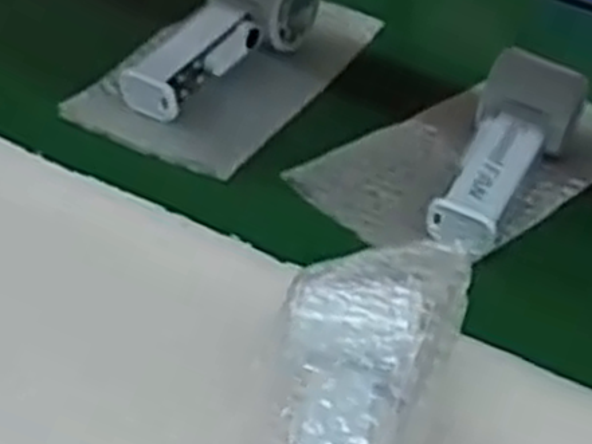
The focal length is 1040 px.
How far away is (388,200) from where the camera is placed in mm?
612

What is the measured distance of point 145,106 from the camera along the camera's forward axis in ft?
2.141

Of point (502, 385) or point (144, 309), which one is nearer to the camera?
point (502, 385)

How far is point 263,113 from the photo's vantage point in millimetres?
661

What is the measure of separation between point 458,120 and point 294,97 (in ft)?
0.353

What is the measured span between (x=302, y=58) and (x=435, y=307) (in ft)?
0.996

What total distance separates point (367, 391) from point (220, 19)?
1.099ft

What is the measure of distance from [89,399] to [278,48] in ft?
0.902

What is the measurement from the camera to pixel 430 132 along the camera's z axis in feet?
2.145

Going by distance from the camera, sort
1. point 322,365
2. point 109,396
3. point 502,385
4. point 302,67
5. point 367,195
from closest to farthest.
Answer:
point 322,365 → point 502,385 → point 109,396 → point 367,195 → point 302,67

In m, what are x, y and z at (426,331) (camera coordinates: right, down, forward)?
(0.056, 0.047, 0.443)

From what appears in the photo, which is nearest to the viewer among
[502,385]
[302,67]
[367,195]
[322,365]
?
[322,365]

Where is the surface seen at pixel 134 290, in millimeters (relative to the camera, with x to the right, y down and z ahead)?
(-85, 36, 577)

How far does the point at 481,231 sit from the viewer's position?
1.839 ft

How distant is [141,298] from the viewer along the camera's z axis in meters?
0.573

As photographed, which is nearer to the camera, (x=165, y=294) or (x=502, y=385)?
(x=502, y=385)

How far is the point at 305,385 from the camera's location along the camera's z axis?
41.9 cm

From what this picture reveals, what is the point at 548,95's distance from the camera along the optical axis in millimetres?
610

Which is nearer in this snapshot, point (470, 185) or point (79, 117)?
point (470, 185)

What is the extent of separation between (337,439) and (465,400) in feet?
0.325

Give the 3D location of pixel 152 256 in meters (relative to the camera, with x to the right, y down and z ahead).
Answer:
(-0.076, 0.019, 0.582)

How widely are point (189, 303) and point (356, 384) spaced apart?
17.0 cm

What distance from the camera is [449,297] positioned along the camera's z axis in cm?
46.2
